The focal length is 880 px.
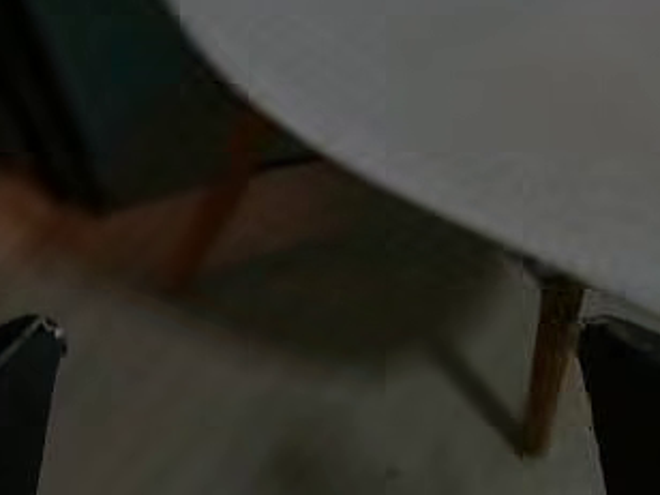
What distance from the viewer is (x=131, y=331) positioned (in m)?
0.865

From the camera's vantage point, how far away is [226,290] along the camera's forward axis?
0.889 meters

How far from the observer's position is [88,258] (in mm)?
898

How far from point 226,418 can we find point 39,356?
75.5 centimetres

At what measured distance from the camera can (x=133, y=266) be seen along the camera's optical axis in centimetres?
89.2

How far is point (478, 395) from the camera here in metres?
0.854

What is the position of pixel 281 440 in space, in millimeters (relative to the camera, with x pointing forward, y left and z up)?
(837, 47, -184)

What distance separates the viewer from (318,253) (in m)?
0.908

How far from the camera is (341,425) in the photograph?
84.1cm

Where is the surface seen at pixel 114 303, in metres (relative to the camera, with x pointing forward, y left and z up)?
(0.874, 0.218, -0.056)

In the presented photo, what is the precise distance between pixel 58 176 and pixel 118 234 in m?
0.086

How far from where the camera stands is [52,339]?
11.0cm

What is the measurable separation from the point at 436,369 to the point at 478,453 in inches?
3.48

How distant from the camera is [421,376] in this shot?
0.861 metres

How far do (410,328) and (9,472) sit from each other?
0.803m

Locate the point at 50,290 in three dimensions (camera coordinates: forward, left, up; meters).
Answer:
(0.883, 0.287, -0.044)

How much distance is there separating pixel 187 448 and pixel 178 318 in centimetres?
13.0

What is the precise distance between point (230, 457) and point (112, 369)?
14.4cm
